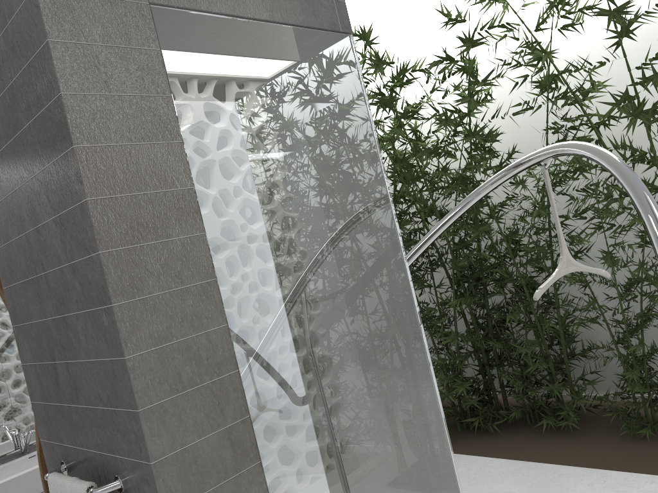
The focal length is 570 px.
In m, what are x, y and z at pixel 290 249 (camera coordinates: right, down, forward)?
(-0.12, 0.01, 1.83)

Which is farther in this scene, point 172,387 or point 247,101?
point 247,101

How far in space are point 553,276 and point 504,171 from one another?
0.56 metres

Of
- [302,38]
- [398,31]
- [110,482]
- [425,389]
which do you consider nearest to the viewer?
[110,482]

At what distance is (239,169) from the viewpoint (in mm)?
1738

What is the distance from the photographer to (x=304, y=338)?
1809mm

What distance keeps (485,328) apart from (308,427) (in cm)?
343

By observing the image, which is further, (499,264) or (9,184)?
(499,264)

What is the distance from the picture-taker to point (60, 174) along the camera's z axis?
4.83ft

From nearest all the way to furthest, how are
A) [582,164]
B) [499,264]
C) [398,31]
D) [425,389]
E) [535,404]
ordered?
[425,389]
[582,164]
[535,404]
[499,264]
[398,31]

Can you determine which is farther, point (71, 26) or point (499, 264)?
point (499, 264)

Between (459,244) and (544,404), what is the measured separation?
4.69 ft

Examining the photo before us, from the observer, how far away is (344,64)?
218 centimetres

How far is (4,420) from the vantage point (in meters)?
3.30

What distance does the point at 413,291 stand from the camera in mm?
2246

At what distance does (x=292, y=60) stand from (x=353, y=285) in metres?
0.82

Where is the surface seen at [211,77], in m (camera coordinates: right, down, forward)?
(-0.35, -0.51, 1.72)

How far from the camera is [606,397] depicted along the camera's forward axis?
4407mm

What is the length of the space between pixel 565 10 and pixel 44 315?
161 inches

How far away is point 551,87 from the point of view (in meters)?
4.10

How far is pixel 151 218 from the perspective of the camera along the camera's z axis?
59.2 inches

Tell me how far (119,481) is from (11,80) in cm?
114

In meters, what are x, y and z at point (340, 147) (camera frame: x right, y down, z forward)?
(0.04, -0.36, 2.08)
